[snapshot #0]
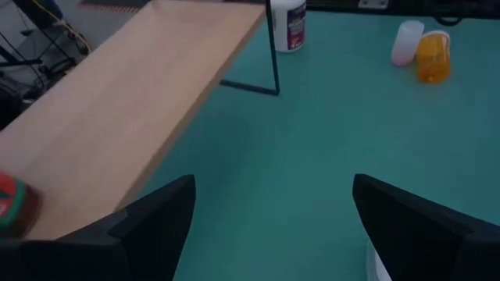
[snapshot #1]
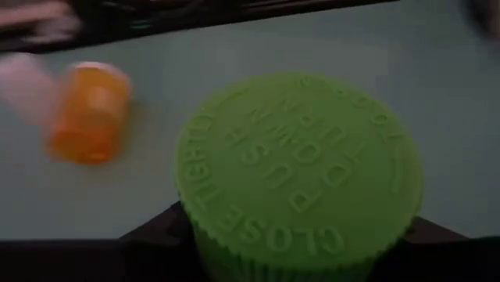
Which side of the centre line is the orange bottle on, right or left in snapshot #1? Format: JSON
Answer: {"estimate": "left"}
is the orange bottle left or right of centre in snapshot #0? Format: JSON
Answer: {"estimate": "right"}
